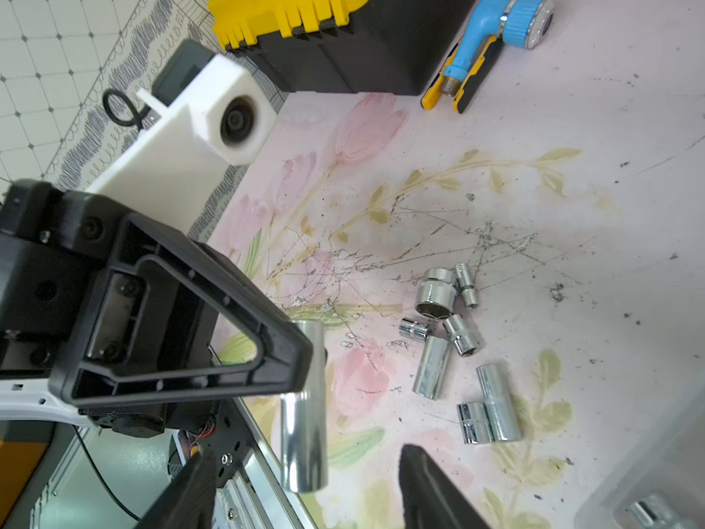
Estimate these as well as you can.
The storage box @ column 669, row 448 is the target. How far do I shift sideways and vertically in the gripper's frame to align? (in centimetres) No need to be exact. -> It's 20 centimetres right and 7 centimetres down.
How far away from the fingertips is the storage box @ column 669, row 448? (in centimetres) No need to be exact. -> approx 22 centimetres
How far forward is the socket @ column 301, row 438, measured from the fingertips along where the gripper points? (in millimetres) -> Something like 6 millimetres.
